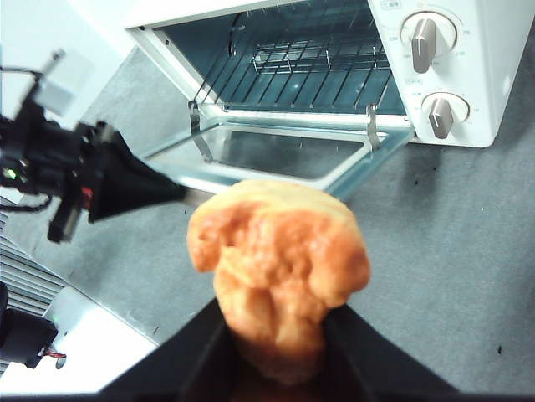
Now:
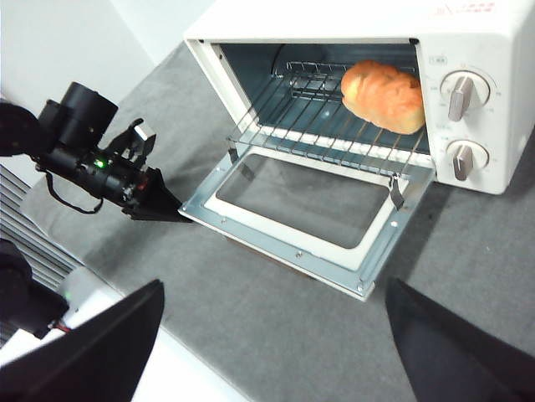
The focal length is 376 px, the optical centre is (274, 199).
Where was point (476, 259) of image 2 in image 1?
[471, 222]
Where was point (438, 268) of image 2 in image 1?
[430, 238]
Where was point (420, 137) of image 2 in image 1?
[393, 97]
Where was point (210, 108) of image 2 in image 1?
[177, 99]
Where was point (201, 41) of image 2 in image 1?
[142, 28]
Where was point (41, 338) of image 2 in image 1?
[33, 368]
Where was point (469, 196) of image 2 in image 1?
[456, 154]
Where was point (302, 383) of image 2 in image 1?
hidden
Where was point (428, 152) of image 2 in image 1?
[404, 112]
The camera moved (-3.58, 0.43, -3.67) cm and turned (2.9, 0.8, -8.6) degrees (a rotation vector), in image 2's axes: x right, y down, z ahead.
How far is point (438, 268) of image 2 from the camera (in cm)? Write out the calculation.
In image 1: (430, 238)
Lens distortion: small
Without the rotation = (430, 238) rotated by (-2.9, -0.8, 8.6) degrees = (416, 280)
Parallax in x = 416 − 438 = -22 px
Pixels from centre = 416 − 274 = 142 px
Depth = (focal length × move right − pixels from centre × move ahead) / parallax = (376 × (-3.58) − 142 × (-3.67)) / (-22) = (-1346.08 − (-521.14)) / (-22) = -824.94 / (-22) = 37.5 cm
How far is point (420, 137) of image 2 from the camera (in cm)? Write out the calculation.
In image 1: (393, 97)
Lens distortion: small
Without the rotation = (393, 97) rotated by (-2.9, -0.8, 8.6) degrees = (398, 136)
Parallax in x = 398 − 420 = -22 px
Pixels from centre = 398 − 274 = 124 px
Depth = (focal length × move right − pixels from centre × move ahead) / parallax = (376 × (-3.58) − 124 × (-3.67)) / (-22) = (-1346.08 − (-455.08)) / (-22) = -891 / (-22) = 40.5 cm
